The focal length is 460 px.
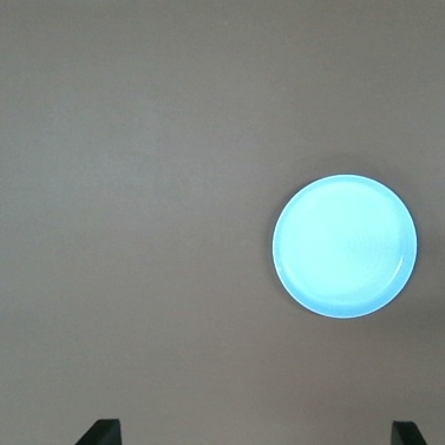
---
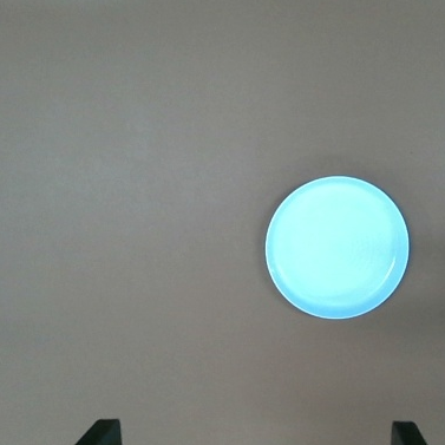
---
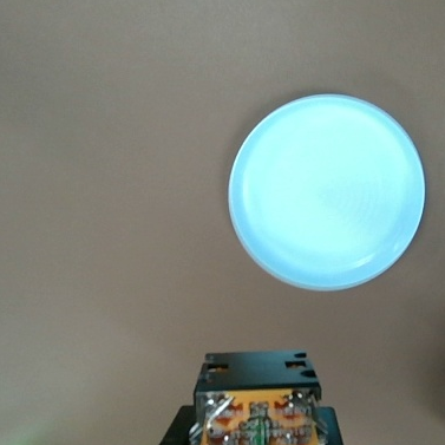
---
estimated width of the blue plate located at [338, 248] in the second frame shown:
188 millimetres
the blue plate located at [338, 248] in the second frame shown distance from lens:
610 millimetres
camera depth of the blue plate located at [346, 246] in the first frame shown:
607 millimetres
